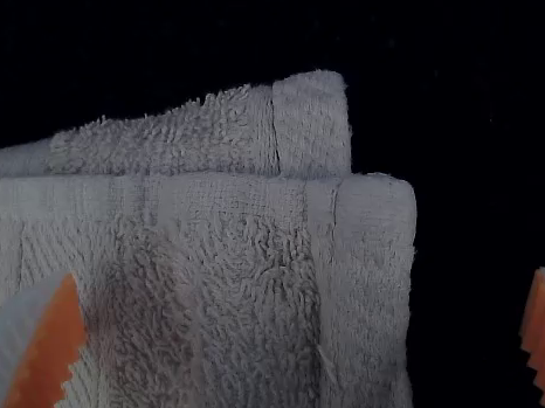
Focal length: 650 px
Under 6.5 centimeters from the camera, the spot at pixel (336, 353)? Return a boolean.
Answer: False
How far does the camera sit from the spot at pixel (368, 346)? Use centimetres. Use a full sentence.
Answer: From the lens, the spot at pixel (368, 346) is about 12.0 centimeters away.
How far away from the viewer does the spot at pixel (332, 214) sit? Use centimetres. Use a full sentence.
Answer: The image puts the spot at pixel (332, 214) at a depth of 12.3 centimeters.
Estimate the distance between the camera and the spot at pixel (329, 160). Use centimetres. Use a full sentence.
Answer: The range from the camera to the spot at pixel (329, 160) is 13.6 centimeters.
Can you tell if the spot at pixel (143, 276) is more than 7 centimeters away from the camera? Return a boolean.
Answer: True
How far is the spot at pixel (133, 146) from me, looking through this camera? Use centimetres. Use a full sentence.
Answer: As far as I can tell, the spot at pixel (133, 146) is 14.4 centimeters from the camera.
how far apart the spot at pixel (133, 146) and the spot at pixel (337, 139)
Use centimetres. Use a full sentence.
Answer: The estimated distance from the spot at pixel (337, 139) to the spot at pixel (133, 146) is 4.6 centimeters.
